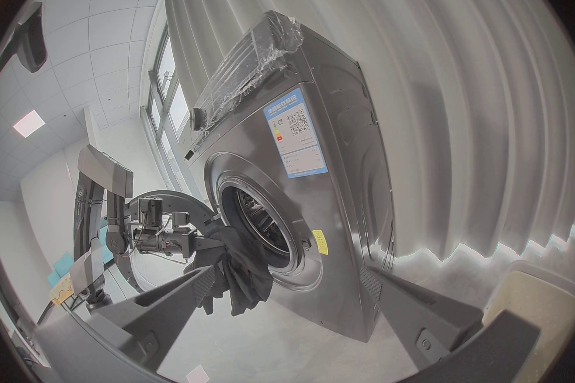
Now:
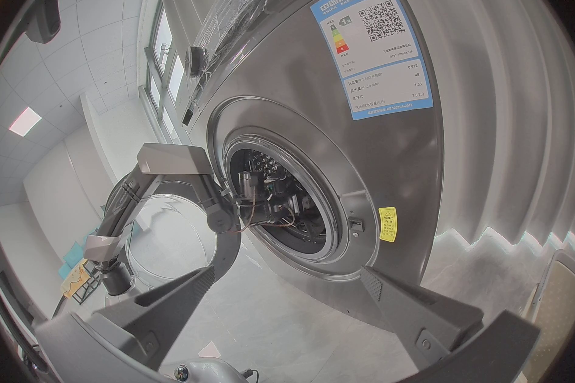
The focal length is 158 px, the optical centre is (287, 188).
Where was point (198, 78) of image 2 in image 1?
[199, 132]
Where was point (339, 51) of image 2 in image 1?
[278, 139]
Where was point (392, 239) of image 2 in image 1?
[326, 252]
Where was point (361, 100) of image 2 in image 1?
[291, 167]
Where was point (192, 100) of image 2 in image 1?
[194, 145]
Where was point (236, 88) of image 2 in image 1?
[225, 147]
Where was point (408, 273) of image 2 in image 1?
[347, 280]
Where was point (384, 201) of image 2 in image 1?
[315, 226]
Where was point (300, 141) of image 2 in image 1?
[264, 186]
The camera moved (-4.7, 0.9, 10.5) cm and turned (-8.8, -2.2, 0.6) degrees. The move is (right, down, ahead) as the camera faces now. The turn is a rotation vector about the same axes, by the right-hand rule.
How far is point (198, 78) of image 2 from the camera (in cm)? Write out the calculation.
In image 1: (199, 132)
Lens distortion: too large to triangulate
Depth by eye ≈ 22.6 cm
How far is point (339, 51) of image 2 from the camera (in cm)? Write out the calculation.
In image 1: (278, 139)
Lens distortion: too large to triangulate
Depth by eye ≈ 9.8 cm
